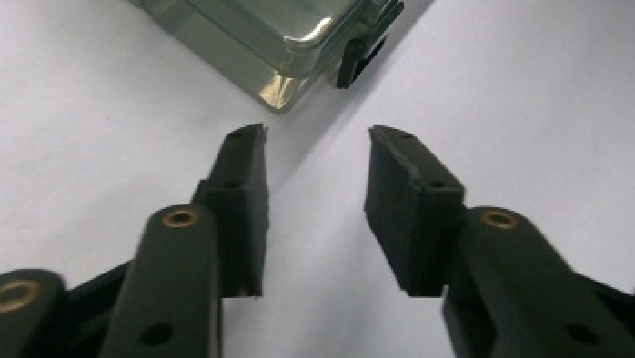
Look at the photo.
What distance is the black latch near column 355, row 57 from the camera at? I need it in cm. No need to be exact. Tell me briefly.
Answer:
About 13 cm from the camera.
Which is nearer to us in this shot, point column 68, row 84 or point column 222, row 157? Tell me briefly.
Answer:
Point column 222, row 157 is closer.
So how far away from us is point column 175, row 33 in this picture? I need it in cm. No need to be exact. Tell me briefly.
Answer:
Depth: 14 cm.
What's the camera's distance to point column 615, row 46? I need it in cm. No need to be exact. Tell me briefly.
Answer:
Depth: 19 cm.
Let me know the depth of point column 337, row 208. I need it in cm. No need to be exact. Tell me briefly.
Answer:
14 cm, roughly.
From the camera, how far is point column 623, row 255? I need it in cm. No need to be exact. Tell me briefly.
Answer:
Roughly 16 cm.
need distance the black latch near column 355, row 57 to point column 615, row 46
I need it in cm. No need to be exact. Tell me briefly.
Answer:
About 14 cm, straight-line.
